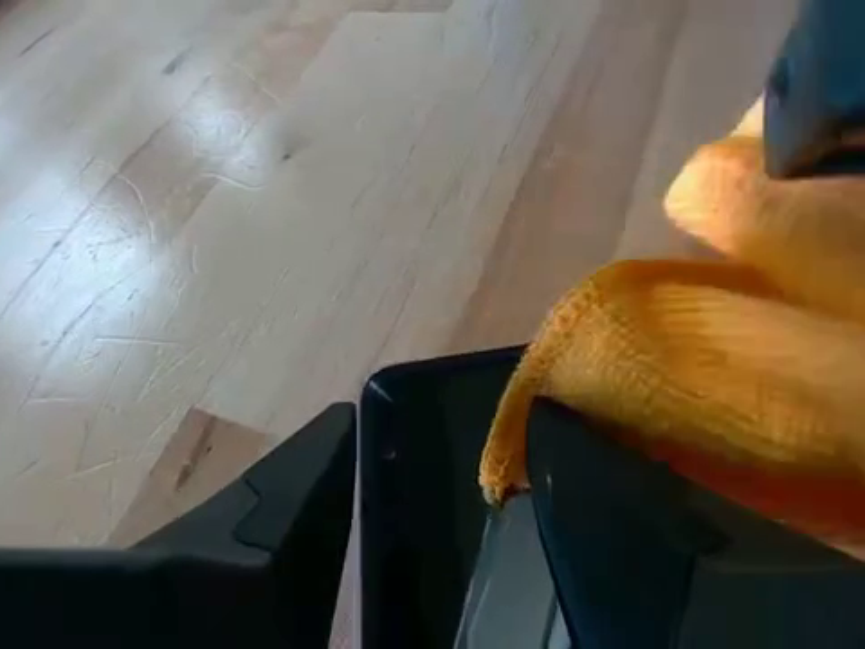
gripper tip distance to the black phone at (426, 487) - 0.5 in
